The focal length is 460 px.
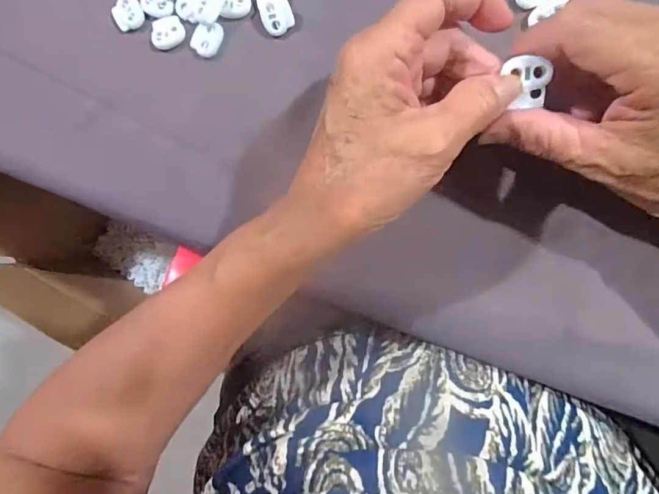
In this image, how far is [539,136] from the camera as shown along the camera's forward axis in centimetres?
20.0

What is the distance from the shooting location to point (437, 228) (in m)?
0.27

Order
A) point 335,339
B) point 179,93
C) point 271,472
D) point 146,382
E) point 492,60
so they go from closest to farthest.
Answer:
point 492,60
point 146,382
point 271,472
point 179,93
point 335,339

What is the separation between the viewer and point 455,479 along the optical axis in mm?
235

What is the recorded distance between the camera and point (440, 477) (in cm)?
23.7

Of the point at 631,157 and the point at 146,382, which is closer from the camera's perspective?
the point at 631,157

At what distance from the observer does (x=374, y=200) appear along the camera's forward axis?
0.600 feet

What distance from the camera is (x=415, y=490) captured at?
0.764 feet

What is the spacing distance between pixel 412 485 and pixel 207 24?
0.28 meters

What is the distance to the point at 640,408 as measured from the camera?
0.25 meters

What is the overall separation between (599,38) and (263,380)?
27.9 cm

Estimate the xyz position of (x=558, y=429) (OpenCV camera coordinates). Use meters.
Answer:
(0.128, 0.101, 0.263)

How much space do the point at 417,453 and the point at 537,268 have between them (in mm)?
118

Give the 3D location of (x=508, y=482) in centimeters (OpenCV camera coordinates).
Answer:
(8.9, 11.6, 23.6)

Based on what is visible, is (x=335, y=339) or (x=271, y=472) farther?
(x=335, y=339)

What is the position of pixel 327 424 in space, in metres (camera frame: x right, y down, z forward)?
(-0.001, 0.101, 0.271)

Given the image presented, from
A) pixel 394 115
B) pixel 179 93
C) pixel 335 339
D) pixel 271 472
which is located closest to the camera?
pixel 394 115

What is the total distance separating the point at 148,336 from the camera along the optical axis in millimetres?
231

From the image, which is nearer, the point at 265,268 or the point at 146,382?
the point at 265,268

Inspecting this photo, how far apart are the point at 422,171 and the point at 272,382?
0.21 m

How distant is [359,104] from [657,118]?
11.7 centimetres

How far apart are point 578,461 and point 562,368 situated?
0.05 metres

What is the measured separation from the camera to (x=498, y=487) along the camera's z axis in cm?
23.4
